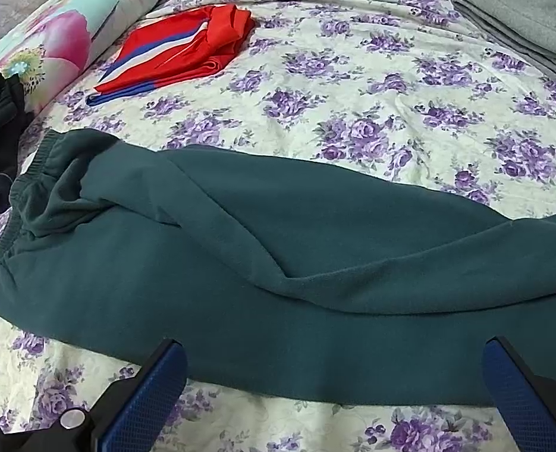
Which is nearest the camera out of the spot at pixel (427,303) and the spot at pixel (177,72)? spot at pixel (427,303)
Need depth of the spot at pixel (104,190) from the camera. Give it in millimeters. Roughly is fine. 315
By what amount is the spot at pixel (305,137) deeper than the spot at pixel (232,339), in millimeters? Roughly is fine. 106
How far does the camera sit from the spot at pixel (290,68), in millimeters? Roughly is fine. 412
How much distance lies between the spot at pixel (290,68) and the spot at pixel (552,34), point to point, in millimeters? Roughly is fine. 332
Range to the spot at pixel (552,34), in millimeters? Roughly is fine. 310
For the log: distance between the spot at pixel (104,190) and the spot at pixel (177,72), in millimeters? Roughly is fine. 226
Measure the spot at pixel (232,339) to the spot at pixel (305,137), straight line. Give it in millimeters. Roughly is fine. 192
